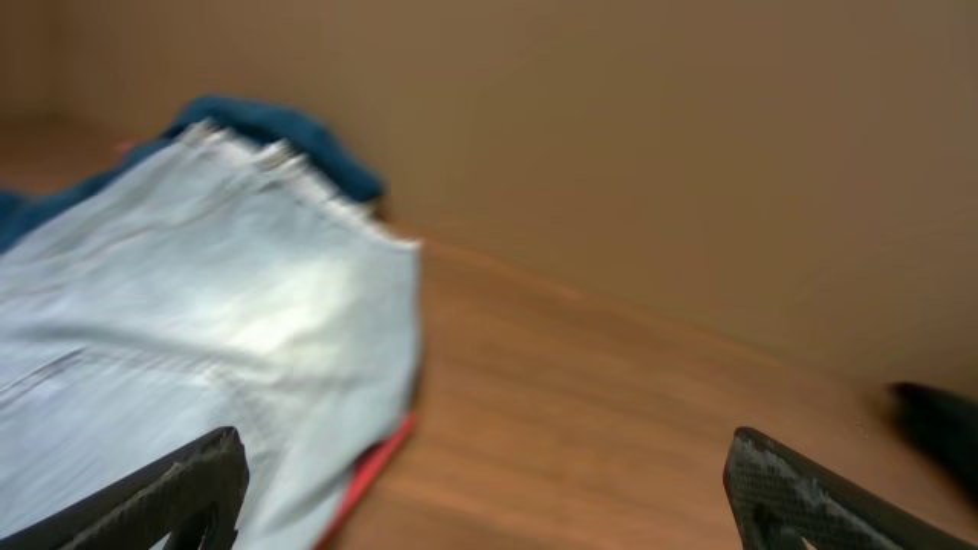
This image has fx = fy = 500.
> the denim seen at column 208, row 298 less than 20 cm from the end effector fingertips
no
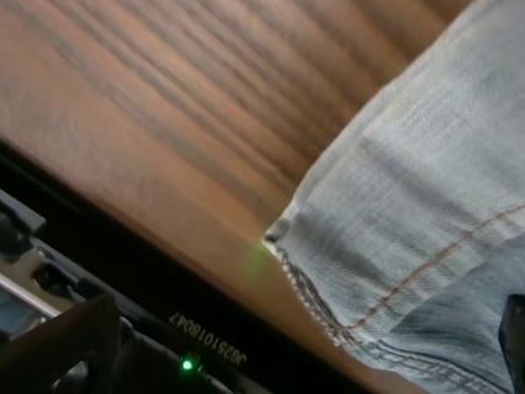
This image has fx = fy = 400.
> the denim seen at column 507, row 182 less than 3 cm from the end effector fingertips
no
